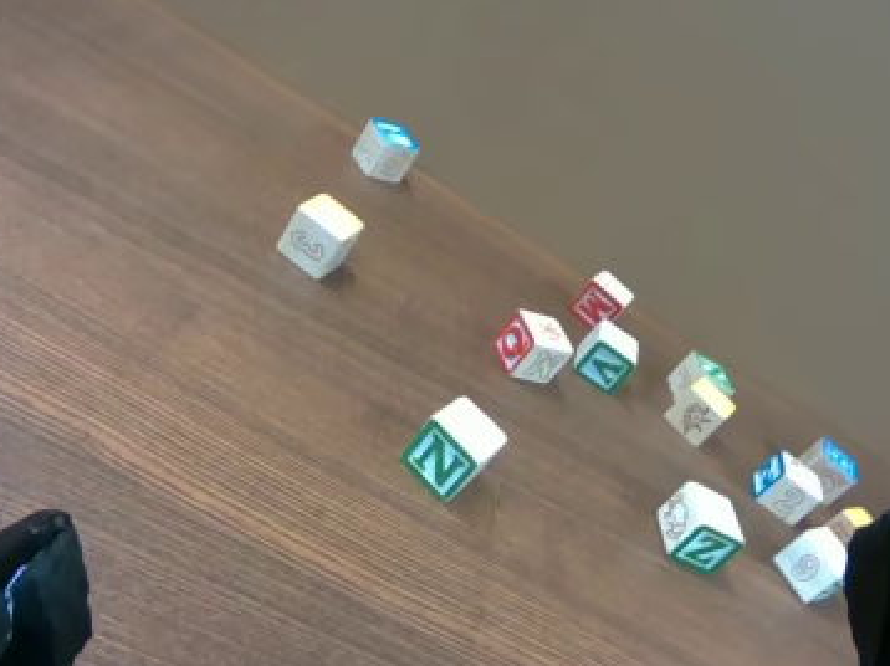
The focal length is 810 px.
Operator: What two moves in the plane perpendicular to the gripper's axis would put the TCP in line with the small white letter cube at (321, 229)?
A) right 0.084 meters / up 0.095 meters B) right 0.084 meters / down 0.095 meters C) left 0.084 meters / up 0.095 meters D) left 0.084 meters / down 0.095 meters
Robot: D
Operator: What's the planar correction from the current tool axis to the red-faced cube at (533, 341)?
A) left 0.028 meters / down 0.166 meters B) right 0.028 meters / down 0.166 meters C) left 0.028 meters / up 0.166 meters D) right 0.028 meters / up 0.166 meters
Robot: B
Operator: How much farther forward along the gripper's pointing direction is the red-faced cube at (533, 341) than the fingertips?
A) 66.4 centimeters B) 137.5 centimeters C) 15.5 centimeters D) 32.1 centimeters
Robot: D
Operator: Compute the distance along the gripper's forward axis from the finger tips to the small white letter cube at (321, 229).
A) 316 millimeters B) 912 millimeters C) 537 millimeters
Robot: A
